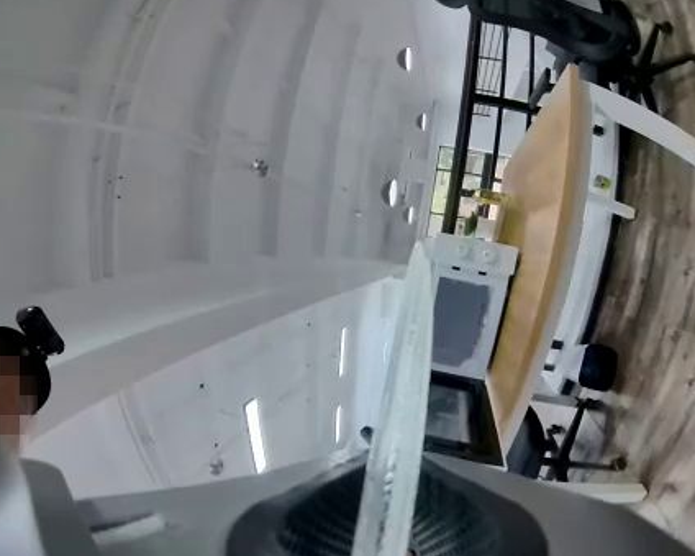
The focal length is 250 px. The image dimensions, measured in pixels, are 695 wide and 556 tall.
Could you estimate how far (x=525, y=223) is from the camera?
616 millimetres

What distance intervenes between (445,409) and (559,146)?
0.72m

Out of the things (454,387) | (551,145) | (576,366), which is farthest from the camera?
(576,366)

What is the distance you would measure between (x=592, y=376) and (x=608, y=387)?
125 mm

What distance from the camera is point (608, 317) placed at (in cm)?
88.2

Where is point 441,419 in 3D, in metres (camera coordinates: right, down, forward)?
(0.226, 0.344, 0.507)

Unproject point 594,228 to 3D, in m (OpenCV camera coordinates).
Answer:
(1.472, -0.390, 1.078)

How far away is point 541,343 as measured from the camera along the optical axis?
16.93 inches

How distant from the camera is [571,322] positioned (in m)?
1.16

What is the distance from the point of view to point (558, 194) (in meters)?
0.42

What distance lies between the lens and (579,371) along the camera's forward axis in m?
0.81

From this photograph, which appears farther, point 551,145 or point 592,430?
point 592,430

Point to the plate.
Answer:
(384, 451)

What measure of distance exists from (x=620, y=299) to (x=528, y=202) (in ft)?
3.14

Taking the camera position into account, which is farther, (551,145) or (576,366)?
(576,366)

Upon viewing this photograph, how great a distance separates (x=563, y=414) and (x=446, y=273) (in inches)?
55.75

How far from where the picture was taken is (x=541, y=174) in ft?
1.75

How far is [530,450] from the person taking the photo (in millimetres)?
675
